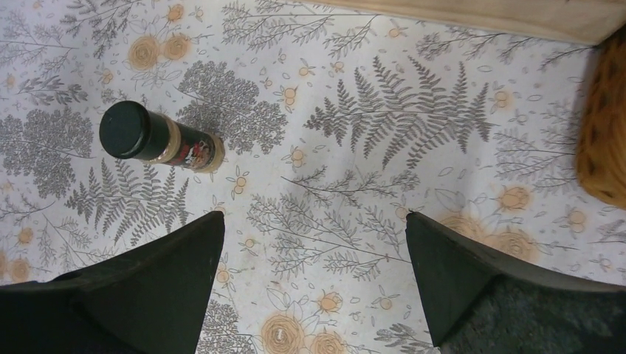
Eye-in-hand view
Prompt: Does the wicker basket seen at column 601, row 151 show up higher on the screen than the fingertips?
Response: yes

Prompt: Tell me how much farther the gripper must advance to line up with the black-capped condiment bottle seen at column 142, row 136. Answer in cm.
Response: 7.6 cm

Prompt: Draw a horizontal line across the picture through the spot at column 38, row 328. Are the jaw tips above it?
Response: yes

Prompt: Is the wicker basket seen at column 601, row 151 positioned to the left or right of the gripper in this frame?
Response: right

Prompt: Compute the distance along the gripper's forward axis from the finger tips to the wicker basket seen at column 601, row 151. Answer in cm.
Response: 6.4 cm

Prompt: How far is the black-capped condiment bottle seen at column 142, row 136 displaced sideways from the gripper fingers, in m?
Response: 0.115 m to the left

